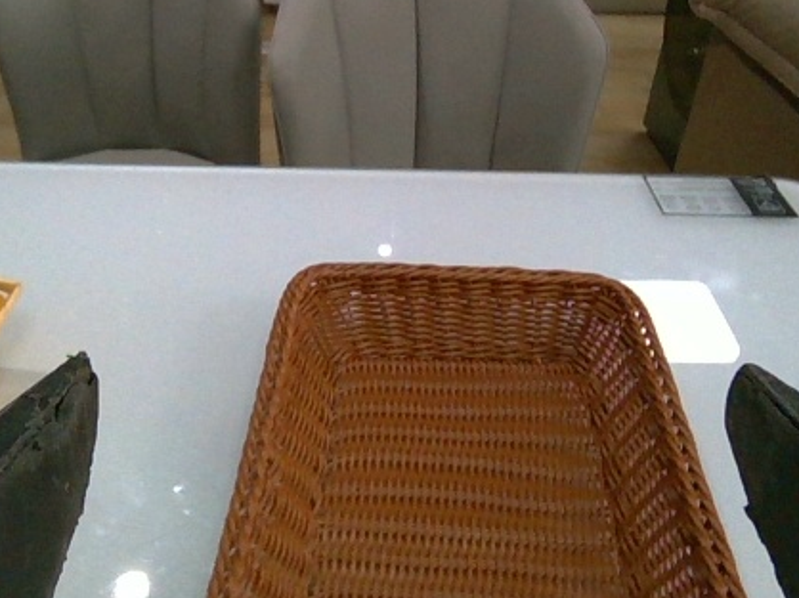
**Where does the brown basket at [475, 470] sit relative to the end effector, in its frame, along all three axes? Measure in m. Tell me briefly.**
Roughly 0.070 metres right, 0.310 metres down and 0.258 metres forward.

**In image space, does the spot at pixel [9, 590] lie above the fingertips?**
No.

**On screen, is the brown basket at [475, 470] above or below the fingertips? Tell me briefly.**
The brown basket at [475, 470] appears below the fingertips in the picture.

